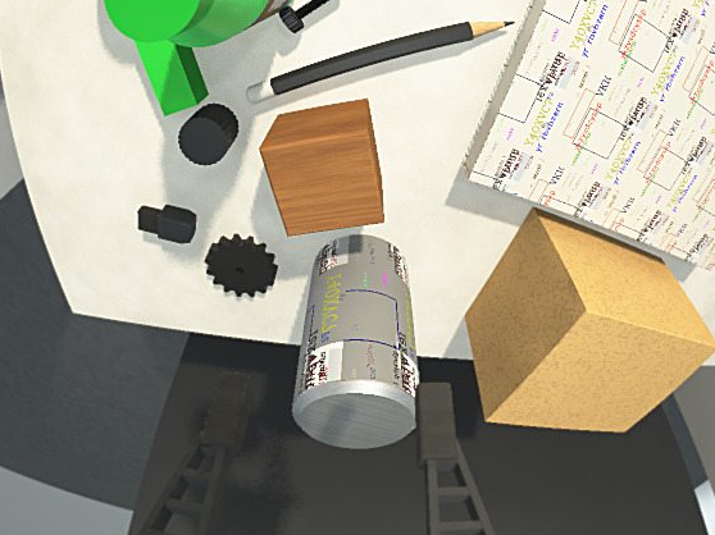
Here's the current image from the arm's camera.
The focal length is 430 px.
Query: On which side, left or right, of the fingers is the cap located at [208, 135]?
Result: left
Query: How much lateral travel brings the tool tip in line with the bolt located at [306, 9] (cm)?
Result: 2.7 centimeters to the left
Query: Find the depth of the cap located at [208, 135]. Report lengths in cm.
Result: 20.9 centimeters
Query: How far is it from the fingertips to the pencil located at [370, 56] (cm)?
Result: 16.6 centimeters
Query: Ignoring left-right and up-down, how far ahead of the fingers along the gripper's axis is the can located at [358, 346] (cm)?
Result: 7.4 centimeters
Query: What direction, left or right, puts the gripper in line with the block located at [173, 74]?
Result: left
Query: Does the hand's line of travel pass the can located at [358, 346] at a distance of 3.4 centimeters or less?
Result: no
